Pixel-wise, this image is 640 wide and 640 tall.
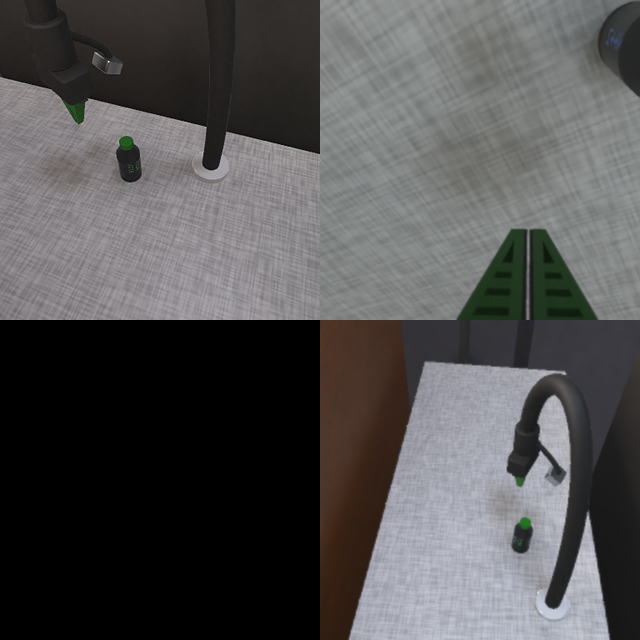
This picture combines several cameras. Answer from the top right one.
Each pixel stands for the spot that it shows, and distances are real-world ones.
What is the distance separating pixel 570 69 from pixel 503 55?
5.6 cm

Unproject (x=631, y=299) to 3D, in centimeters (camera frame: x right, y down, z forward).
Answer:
(19.6, 18.1, 34.3)

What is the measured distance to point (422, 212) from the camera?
33.1cm

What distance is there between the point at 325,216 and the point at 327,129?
11.6 centimetres

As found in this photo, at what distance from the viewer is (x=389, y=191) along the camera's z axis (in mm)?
324

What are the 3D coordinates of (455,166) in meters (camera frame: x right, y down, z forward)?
(-0.024, 0.006, 0.293)

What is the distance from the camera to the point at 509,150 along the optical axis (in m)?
0.27

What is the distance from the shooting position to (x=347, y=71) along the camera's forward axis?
0.872ft

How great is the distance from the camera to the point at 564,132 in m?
0.25

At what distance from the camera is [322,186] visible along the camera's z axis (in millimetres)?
338

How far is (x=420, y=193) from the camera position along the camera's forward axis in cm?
31.8

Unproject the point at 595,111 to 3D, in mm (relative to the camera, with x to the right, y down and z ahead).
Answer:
(101, -43, 237)

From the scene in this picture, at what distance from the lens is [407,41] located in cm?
24.2

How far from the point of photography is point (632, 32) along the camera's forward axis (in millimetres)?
135

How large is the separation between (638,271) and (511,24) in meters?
0.31
